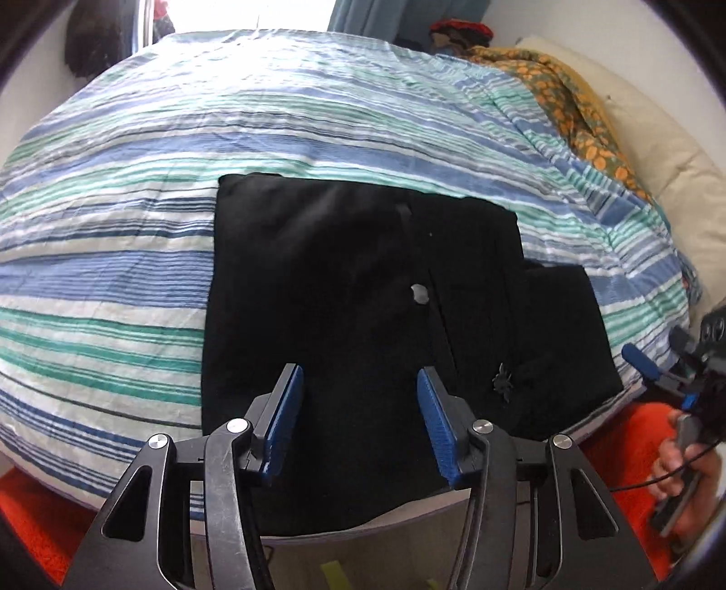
In camera coordinates, the spot at 412,154 has a depth of 356 millimetres.
Of the spot at 455,458 and the spot at 385,158, the more distant from the viewpoint is the spot at 385,158.
The Euclidean distance from the spot at 412,154 to the spot at 455,458 measures 388 millimetres.
The camera's distance to the spot at 360,177 comes out to 281 millimetres.
